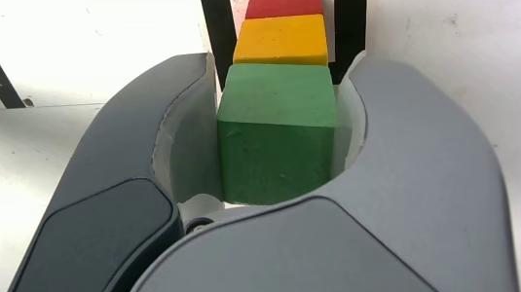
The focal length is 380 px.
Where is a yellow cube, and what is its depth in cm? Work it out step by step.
Pixel: (279, 40)
Opposite edges: (239, 39), (326, 39)
Size in the image = 326 − 239 = 87 px
Actual size ≈ 3.9 cm
Distance from the camera = focal length × actual size ÷ size in the image = 380 × 3.9 ÷ 87 = 17.0 cm
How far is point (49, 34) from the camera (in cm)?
27.0
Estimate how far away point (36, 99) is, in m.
0.309
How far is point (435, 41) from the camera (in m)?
0.227
